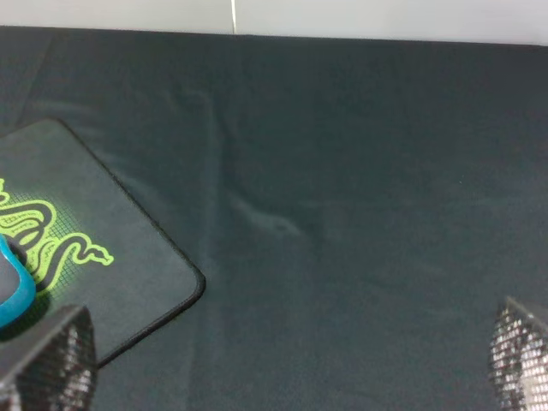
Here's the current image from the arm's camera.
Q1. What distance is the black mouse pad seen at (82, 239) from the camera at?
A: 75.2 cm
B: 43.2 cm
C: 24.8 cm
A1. B

